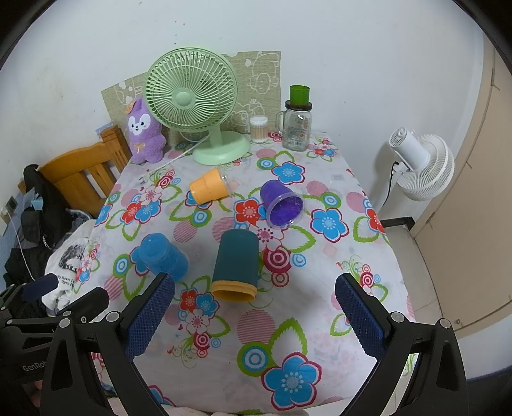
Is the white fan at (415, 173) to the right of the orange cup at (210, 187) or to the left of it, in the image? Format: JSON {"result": "right"}
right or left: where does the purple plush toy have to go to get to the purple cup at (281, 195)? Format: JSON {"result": "right"}
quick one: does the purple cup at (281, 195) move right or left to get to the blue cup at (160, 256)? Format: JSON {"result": "left"}
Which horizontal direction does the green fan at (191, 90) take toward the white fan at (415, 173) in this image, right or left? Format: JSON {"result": "right"}
